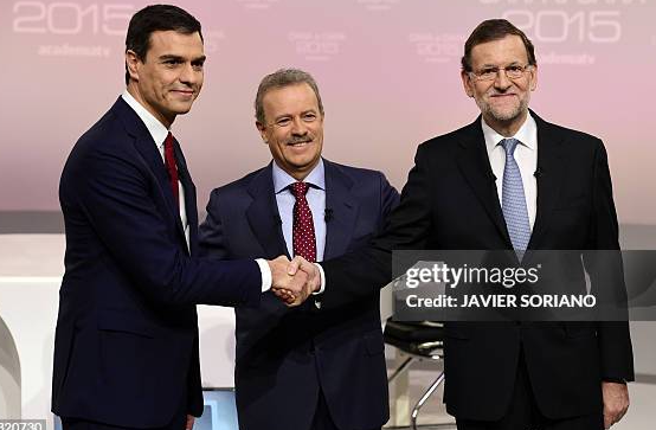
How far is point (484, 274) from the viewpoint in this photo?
5.42m

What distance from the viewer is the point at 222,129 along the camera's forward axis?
12553mm

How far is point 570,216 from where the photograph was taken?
5.27 metres

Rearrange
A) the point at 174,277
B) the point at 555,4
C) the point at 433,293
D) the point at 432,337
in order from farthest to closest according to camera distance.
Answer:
the point at 555,4, the point at 432,337, the point at 433,293, the point at 174,277

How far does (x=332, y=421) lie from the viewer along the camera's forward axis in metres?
5.45

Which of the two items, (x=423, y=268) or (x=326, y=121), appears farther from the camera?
(x=326, y=121)

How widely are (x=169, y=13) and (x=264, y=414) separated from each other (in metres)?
1.02

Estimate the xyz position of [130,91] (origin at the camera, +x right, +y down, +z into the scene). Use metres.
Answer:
(-0.45, -0.28, 5.19)

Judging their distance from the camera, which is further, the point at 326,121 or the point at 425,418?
the point at 326,121

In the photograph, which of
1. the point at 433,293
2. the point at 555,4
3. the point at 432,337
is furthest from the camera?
the point at 555,4

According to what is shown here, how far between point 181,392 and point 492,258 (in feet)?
2.62

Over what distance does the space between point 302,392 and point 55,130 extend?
288 inches

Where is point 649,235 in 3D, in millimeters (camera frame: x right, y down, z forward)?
(1829, 115, 12970)

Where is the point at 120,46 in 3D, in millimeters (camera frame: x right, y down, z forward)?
(-1115, -903, 12231)

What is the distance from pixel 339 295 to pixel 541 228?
1.96 ft

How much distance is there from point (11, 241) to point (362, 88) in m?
3.76

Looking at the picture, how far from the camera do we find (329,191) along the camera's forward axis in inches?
222

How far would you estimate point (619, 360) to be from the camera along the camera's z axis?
17.6 feet

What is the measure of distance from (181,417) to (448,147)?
3.07 ft

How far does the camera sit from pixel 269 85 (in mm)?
5577

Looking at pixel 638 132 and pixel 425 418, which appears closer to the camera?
pixel 425 418

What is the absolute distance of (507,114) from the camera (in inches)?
210

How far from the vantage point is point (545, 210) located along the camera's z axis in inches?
208
